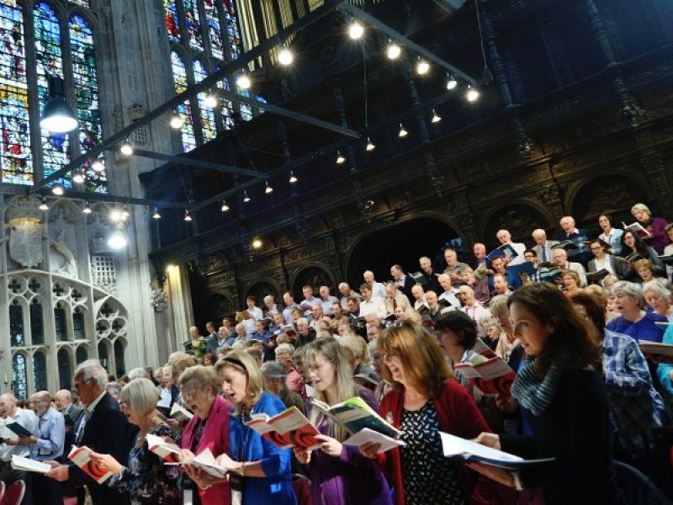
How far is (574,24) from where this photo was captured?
8.85 meters

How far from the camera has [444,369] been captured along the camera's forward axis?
7.51ft

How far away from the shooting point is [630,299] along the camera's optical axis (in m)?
3.14

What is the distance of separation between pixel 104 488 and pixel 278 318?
227 inches

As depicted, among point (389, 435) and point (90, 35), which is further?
point (90, 35)

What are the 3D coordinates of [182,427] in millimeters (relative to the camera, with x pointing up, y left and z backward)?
(-1238, 1091, -3738)

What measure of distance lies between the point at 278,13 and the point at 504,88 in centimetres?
1121

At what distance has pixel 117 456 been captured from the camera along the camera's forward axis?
3.52 meters

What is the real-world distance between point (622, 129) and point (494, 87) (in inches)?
86.6

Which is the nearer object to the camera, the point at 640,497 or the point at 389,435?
the point at 640,497

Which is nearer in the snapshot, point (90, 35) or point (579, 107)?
point (579, 107)

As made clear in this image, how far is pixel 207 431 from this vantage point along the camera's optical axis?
2.81 m

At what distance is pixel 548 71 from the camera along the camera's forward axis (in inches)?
354

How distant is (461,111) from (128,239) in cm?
950

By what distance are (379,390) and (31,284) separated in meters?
12.3

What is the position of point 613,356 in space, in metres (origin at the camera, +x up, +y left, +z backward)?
(-0.48, -1.27, -2.49)

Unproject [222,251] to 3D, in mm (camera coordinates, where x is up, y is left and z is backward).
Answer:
(29, 2854, -13188)

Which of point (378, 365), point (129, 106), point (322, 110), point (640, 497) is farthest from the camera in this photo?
point (129, 106)

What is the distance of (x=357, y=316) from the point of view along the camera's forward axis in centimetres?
829

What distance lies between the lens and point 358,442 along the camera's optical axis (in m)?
2.00

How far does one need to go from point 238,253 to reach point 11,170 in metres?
6.24

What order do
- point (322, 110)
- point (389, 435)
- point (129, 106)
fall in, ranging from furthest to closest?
1. point (129, 106)
2. point (322, 110)
3. point (389, 435)

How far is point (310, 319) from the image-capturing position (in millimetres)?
9309
